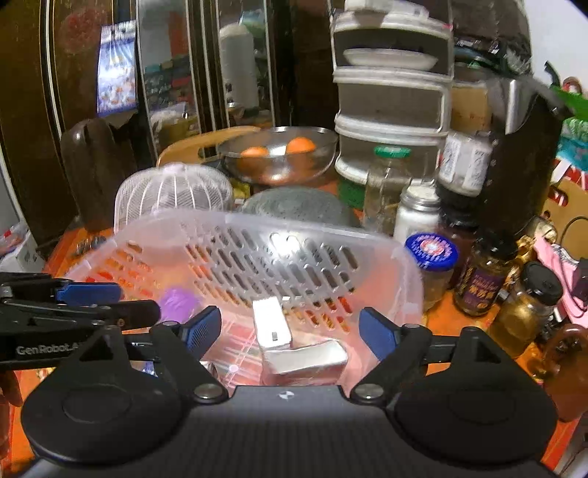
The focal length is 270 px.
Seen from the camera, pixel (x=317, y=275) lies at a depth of 9.8 in.
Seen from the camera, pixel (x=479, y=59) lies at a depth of 20.0 in.
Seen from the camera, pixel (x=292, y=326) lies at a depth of 11.5 in.
